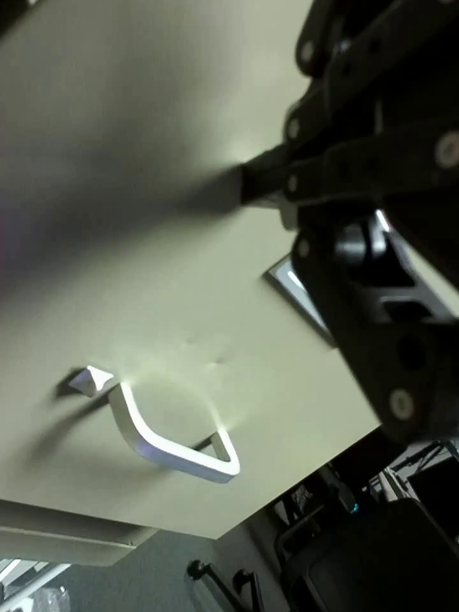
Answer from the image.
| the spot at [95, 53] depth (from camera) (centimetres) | 13 |
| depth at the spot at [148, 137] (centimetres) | 15 |
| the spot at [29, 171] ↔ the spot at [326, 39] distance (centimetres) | 10 |
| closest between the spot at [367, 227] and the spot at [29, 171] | spot at [367, 227] |
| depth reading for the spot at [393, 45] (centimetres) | 8 |
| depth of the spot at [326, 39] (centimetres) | 11 |
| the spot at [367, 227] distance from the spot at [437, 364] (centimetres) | 5 |
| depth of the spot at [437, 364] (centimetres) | 8 |
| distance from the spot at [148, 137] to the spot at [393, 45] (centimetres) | 9 |
